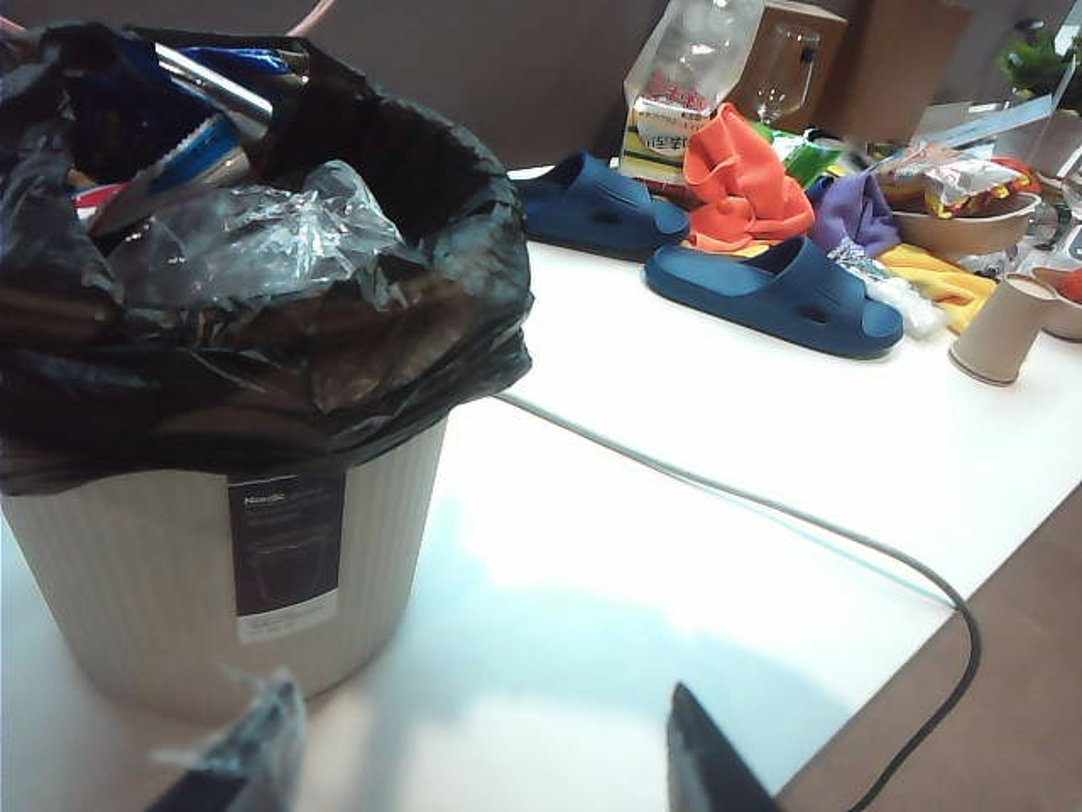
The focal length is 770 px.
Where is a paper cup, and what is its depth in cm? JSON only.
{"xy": [993, 345], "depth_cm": 81.0}
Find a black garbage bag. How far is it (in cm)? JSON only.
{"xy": [328, 373], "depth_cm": 22.7}
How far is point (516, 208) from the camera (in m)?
0.324
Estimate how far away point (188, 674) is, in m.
0.353
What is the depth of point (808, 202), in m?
0.959
